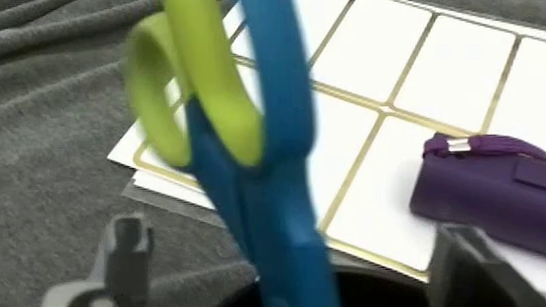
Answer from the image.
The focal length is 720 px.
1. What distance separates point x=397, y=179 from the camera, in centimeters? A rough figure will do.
It's about 38 cm away.
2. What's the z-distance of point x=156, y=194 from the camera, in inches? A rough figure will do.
Estimated at 14 in.
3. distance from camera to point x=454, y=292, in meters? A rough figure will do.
That's 0.16 m.
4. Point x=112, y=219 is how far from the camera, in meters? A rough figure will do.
Roughly 0.34 m.
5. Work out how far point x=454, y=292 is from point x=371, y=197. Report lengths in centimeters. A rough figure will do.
I get 20 cm.
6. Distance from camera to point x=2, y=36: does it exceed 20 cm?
yes
